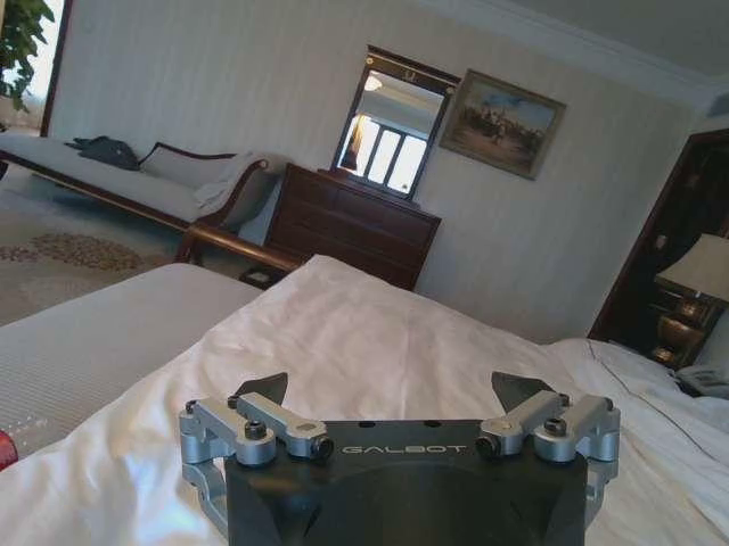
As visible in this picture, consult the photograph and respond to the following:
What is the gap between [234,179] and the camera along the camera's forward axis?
299.2 centimetres

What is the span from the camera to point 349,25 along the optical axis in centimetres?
337.3

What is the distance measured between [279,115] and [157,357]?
290.4cm

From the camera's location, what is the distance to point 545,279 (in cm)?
366.7

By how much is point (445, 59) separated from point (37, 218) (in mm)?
3027

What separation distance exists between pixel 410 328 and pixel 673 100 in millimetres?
3312

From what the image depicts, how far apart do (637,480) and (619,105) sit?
10.854ft

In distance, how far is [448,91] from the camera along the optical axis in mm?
3393

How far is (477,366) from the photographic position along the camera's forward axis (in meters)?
1.220

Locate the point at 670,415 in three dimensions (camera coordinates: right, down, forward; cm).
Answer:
(76.8, 34.9, 113.2)

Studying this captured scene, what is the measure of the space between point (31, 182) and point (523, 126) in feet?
12.630

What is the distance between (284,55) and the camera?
3.447 m

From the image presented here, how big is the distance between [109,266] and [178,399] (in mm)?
2268

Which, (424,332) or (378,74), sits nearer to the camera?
(424,332)

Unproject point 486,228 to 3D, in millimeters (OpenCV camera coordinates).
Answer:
(961, -407, 3616)

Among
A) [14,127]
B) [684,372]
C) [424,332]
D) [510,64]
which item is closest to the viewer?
[424,332]

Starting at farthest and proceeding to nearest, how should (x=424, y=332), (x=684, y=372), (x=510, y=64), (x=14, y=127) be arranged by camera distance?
1. (x=14, y=127)
2. (x=510, y=64)
3. (x=684, y=372)
4. (x=424, y=332)

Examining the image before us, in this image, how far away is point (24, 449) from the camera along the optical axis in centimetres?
60.5

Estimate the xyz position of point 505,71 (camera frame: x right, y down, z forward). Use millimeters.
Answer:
(1038, -1566, 3371)

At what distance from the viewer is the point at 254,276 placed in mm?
3127

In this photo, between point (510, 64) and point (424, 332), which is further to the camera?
point (510, 64)

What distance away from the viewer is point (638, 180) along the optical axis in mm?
3463
